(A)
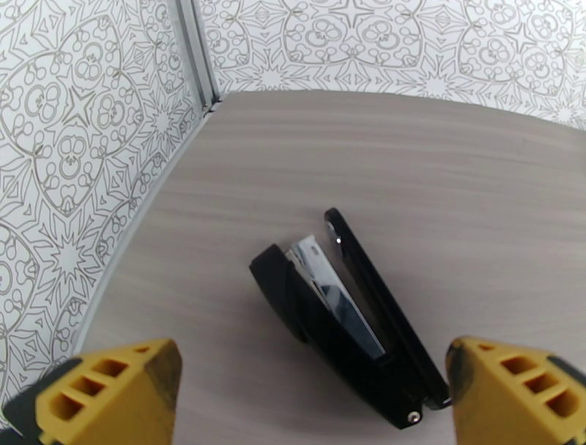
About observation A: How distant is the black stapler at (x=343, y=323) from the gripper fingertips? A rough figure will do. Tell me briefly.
I'd put it at 3 inches.
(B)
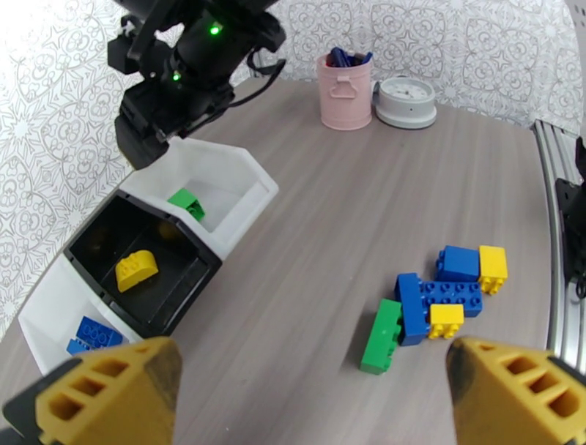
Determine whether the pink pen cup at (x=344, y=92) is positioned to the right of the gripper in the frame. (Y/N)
Y.
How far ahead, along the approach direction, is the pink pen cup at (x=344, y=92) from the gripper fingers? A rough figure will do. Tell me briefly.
It's 17 inches.
